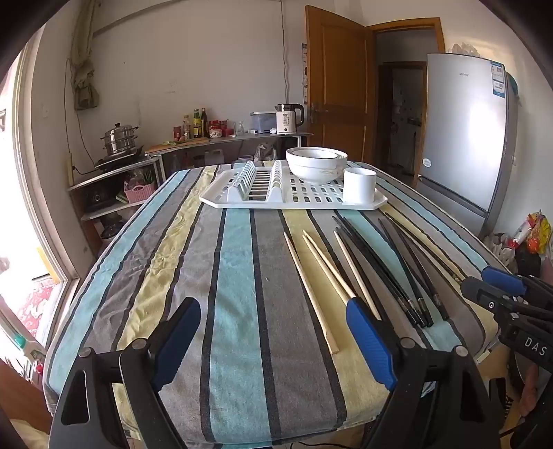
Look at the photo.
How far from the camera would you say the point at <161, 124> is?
From where the picture was taken, the point at <161, 124> is about 1.377 m away.
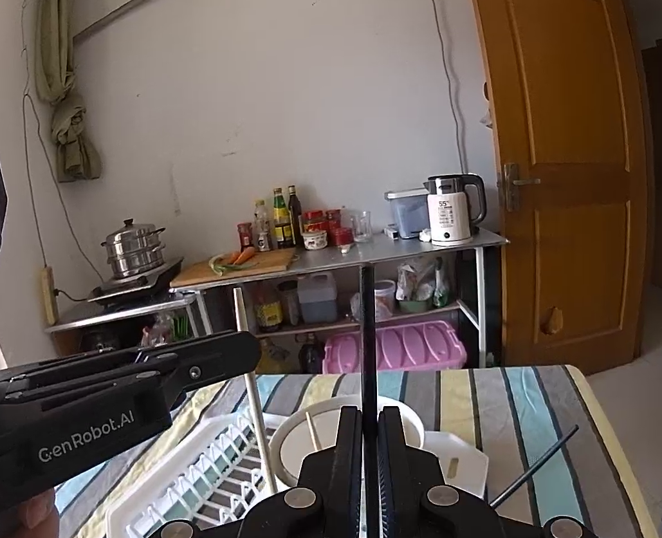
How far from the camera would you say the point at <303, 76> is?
From where the picture was taken, the point at <303, 76> is about 1.610 m away.
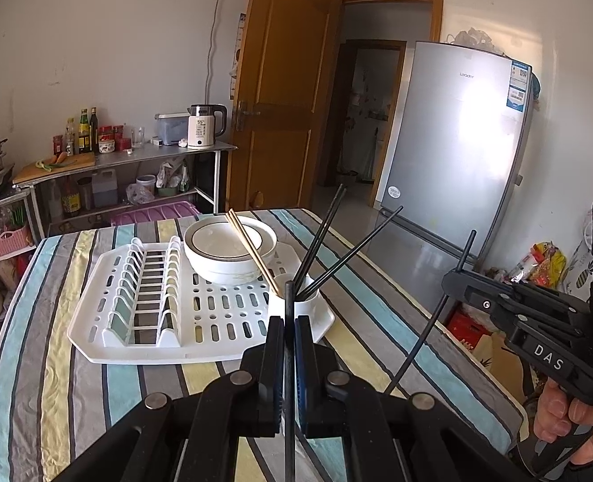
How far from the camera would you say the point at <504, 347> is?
From where the picture was taken, the point at <504, 347> is about 0.706 m away.
